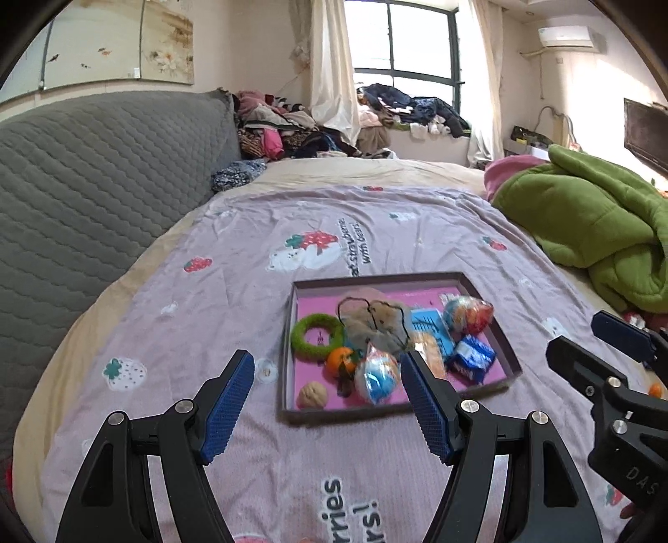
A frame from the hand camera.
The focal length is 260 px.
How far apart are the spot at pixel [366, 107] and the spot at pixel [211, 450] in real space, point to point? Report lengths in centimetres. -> roughly 289 centimetres
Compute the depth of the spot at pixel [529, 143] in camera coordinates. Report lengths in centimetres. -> roughly 189 centimetres
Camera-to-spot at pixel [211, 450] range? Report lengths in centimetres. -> roughly 6 centimetres
